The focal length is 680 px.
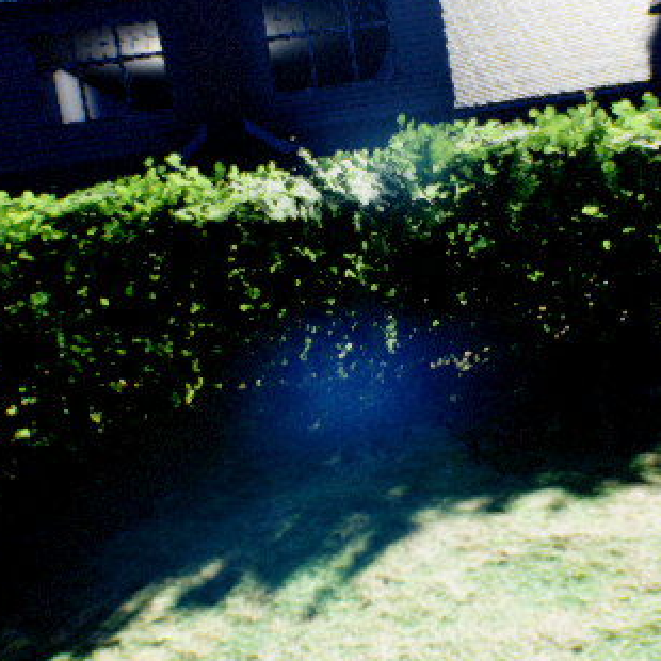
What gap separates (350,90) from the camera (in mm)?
14731

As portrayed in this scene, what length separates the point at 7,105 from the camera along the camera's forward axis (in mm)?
14705

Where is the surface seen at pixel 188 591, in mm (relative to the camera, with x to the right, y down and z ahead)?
(-802, 1485, 4225)

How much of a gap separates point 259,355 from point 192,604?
222cm

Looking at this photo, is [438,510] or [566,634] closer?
[566,634]

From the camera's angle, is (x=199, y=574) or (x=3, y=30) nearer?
(x=199, y=574)

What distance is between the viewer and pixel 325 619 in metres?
3.65

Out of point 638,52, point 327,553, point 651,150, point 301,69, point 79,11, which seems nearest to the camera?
point 327,553

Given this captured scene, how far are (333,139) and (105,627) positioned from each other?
40.7 ft

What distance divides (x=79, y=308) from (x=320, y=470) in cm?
240

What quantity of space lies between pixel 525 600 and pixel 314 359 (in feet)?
9.38

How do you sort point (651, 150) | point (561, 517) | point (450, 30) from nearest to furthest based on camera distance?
1. point (561, 517)
2. point (651, 150)
3. point (450, 30)

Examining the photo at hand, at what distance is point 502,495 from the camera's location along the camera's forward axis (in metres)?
4.21

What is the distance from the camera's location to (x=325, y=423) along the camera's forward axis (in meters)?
5.88

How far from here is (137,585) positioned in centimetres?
440

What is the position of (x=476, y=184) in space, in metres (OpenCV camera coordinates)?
(1.27, -1.28, 5.70)

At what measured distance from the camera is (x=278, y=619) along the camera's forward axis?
379 centimetres

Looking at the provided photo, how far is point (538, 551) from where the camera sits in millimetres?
3553

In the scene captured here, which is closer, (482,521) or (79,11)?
(482,521)

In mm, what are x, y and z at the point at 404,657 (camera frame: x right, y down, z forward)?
(343, 1434, 3199)

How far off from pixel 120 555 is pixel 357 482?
63.2 inches

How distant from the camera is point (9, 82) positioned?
14.6 m

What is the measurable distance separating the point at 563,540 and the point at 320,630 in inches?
51.7
